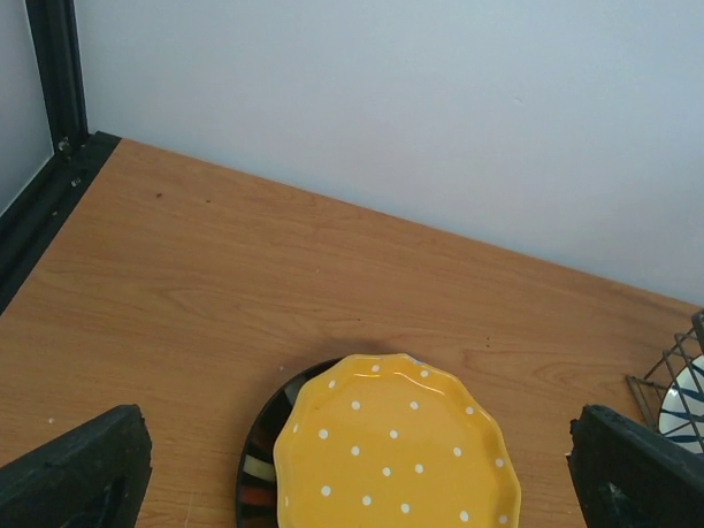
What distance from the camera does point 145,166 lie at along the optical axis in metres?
0.503

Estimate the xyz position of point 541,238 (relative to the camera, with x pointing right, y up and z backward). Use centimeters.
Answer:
(26.6, 3.6, -63.0)

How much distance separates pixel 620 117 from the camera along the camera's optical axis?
1.603ft

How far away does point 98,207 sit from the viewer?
1.461 ft

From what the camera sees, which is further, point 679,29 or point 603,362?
point 603,362

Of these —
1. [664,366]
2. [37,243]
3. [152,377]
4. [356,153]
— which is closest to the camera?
[152,377]

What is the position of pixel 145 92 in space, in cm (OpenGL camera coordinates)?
(-22.4, 18.6, -48.7)

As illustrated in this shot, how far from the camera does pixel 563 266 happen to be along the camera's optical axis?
2.166 feet

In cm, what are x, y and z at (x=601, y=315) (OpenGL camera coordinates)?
(34.3, -7.1, -61.4)

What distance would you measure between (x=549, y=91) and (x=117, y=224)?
0.461 meters

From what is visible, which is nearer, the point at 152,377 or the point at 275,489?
the point at 275,489

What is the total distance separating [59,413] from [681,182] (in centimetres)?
69.3

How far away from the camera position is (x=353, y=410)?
0.367m

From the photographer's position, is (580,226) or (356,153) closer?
(356,153)

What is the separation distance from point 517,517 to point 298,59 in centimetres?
45.3

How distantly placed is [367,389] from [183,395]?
15.0cm

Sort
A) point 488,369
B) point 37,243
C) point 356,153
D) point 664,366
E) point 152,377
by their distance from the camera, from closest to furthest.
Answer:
point 152,377 → point 37,243 → point 488,369 → point 356,153 → point 664,366

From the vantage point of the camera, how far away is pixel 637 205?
0.579 meters

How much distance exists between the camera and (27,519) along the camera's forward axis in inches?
2.42

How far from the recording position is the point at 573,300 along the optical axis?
24.15 inches

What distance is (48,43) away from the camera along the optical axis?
42.9 centimetres

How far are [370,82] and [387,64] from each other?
2.4 centimetres

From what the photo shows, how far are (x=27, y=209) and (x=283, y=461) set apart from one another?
1.161 ft
